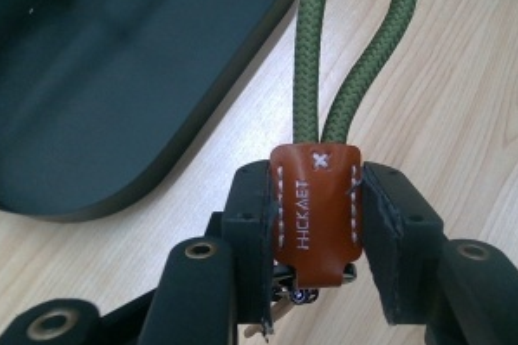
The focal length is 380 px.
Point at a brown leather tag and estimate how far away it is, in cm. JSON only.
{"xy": [314, 169], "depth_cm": 9.0}
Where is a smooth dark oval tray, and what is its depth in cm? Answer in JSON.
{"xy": [80, 78], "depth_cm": 25.9}
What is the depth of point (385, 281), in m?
0.09
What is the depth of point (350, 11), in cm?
27.8
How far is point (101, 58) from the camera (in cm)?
26.3
